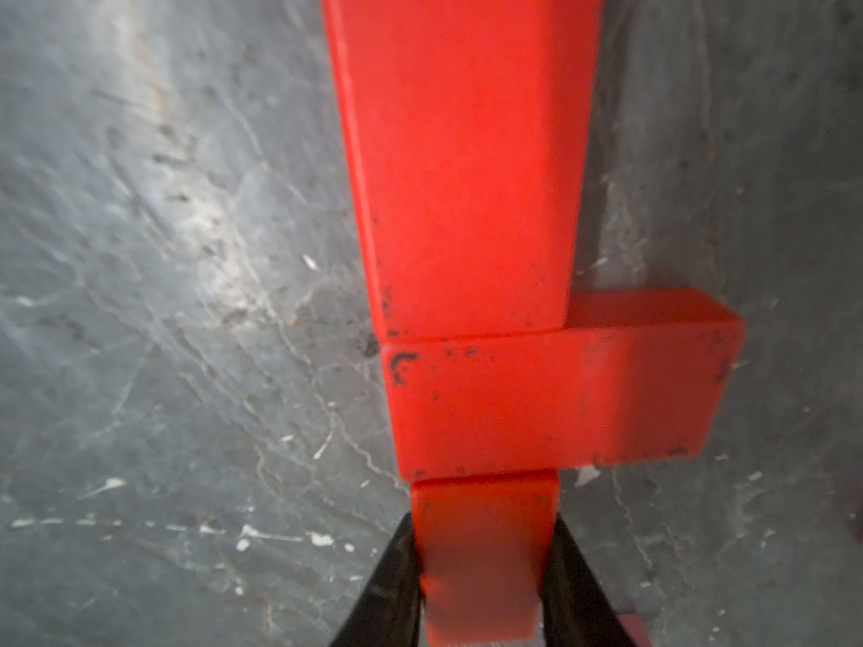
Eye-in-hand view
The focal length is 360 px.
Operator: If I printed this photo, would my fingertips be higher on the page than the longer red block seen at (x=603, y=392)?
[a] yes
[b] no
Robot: [b]
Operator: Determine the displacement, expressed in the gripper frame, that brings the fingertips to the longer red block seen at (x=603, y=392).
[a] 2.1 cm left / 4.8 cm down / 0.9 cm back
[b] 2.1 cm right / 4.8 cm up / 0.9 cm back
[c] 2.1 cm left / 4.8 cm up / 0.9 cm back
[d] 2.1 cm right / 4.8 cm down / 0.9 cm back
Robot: [b]
